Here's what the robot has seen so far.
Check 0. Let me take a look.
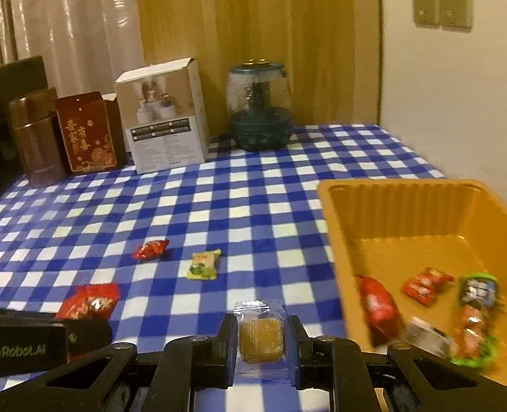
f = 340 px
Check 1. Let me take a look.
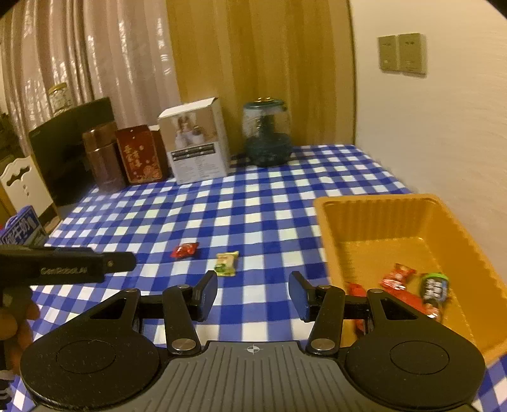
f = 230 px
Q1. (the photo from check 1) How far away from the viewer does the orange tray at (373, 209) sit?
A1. The distance between the camera and the orange tray at (373, 209) comes out to 31.5 centimetres.

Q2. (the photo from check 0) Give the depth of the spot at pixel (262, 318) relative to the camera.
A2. Along the camera's viewing axis, the spot at pixel (262, 318) is 13.1 centimetres out.

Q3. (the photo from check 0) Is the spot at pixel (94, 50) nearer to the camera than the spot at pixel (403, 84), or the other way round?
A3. In the depth comparison of the spot at pixel (403, 84) and the spot at pixel (94, 50), the closer one is the spot at pixel (403, 84).

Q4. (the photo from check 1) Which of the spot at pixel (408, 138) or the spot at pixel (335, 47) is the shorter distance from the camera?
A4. Of the spot at pixel (408, 138) and the spot at pixel (335, 47), nearest the camera position is the spot at pixel (408, 138).

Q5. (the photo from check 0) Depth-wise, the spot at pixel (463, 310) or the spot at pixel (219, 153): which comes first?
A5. The spot at pixel (463, 310) and the spot at pixel (219, 153) differ in depth, and the closer of them is the spot at pixel (463, 310).

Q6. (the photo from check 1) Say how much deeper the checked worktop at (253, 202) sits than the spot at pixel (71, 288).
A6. The front-to-back separation from the spot at pixel (71, 288) back to the checked worktop at (253, 202) is 15.4 centimetres.

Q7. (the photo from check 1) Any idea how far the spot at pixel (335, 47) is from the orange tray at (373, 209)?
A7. The orange tray at (373, 209) lies at a distance from the spot at pixel (335, 47) of about 51.7 centimetres.

